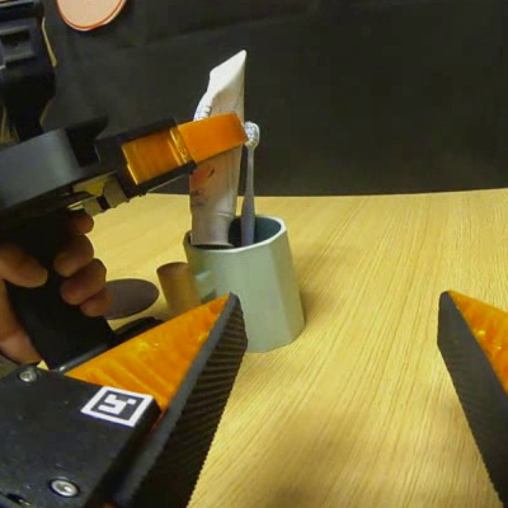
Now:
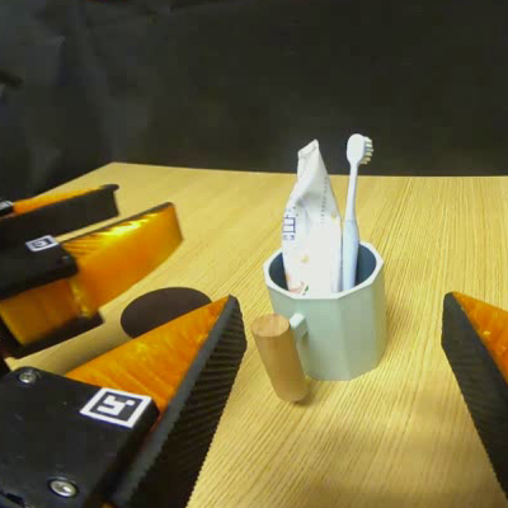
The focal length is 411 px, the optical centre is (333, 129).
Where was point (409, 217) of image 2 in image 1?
[353, 229]
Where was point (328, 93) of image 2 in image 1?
[286, 117]
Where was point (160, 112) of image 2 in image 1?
hidden
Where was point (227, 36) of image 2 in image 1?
[193, 65]
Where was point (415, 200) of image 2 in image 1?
[364, 214]
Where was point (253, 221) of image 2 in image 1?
hidden
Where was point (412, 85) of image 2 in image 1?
[357, 105]
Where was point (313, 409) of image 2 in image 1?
hidden
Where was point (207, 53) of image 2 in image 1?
[176, 82]
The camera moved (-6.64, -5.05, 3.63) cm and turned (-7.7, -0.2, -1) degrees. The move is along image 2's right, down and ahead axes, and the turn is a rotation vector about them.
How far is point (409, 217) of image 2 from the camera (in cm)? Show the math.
Match in image 1: (353, 229)
Lens distortion: too large to triangulate
Estimated depth ≈ 49.0 cm
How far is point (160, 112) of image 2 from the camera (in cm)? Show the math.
Match in image 1: hidden, so can't triangulate
Estimated depth ≈ 68.7 cm
